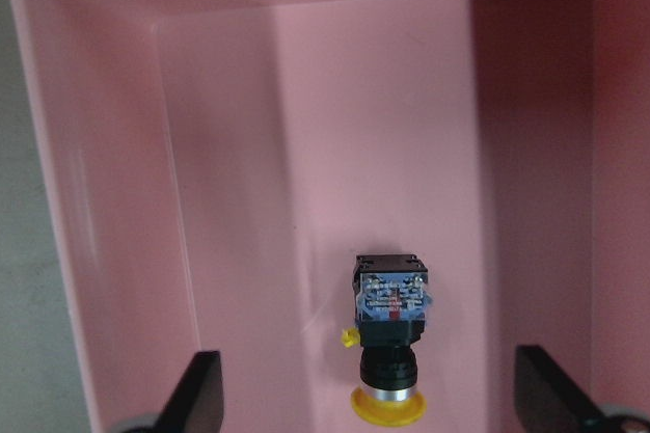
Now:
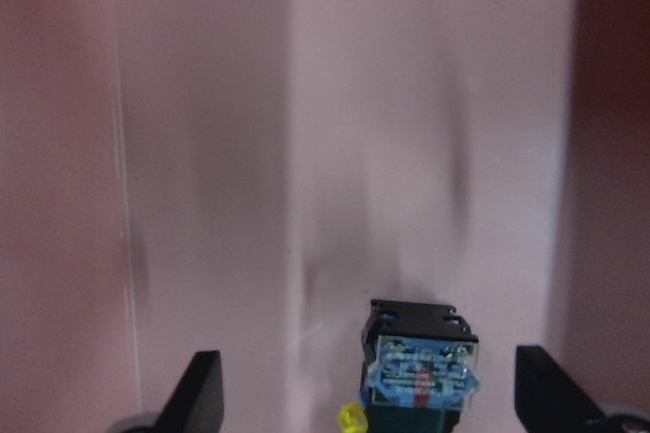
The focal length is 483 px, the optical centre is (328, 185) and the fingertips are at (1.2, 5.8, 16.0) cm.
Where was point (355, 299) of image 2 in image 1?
[346, 257]
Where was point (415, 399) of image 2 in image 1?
[390, 315]
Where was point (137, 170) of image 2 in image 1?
[185, 181]
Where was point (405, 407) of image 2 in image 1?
[384, 321]
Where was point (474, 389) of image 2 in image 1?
[429, 305]
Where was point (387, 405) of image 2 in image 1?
[371, 321]
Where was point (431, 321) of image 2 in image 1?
[397, 263]
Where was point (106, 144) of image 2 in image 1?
[167, 169]
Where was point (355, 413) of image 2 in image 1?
[352, 333]
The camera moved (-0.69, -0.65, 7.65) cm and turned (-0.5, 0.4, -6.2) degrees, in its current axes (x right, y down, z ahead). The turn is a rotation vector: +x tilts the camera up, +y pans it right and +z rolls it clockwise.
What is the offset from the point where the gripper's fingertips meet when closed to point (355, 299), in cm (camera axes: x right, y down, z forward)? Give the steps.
Same point in image 1: (346, 257)
Lens distortion: small
With the camera's turn undone = (346, 257) rotated by (0.5, -0.4, 6.2) degrees = (335, 254)
Parallax in y = 254 - 299 = -45 px
Pixels from centre = 254 - 185 = 69 px
Depth = (focal length · move down - pixels from centre · move ahead) / parallax = (483 · (-0.65) - 69 · 7.65) / (-45) = (-313.95 - 527.85) / (-45) = -841.8 / (-45) = 18.7 cm
Right of the camera = (x - centre x) · depth / focal length = (355 - 328) · 18.7 / 483 = 1.0 cm
Down from the camera = (y - centre y) · depth / focal length = (299 - 185) · 18.7 / 483 = 4.4 cm
From the fingertips = (right, down, depth) - fingertips = (1.0, 4.4, 18.7) - (1.2, 5.8, 16.0) = (-0.2, -1.4, 2.7) cm
Between the fingers? no
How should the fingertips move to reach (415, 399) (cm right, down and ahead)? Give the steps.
Same point in image 1: (390, 315)
Lens distortion: small
With the camera's turn undone = (390, 315) rotated by (0.5, -0.4, 6.2) degrees = (372, 316)
Parallax in y = 316 - 399 = -83 px
Pixels from centre = 316 - 185 = 131 px
Depth = (focal length · move down - pixels from centre · move ahead) / parallax = (483 · (-0.65) - 131 · 7.65) / (-83) = (-313.95 - 1002.15) / (-83) = -1316.1 / (-83) = 15.9 cm
Right of the camera = (x - centre x) · depth / focal length = (415 - 328) · 15.9 / 483 = 2.9 cm
Down from the camera = (y - centre y) · depth / focal length = (399 - 185) · 15.9 / 483 = 7.0 cm
From the fingertips = (right, down, depth) - fingertips = (2.9, 7.0, 15.9) - (1.2, 5.8, 16.0) = (1.7, 1.2, -0.1) cm
Between the fingers? maybe
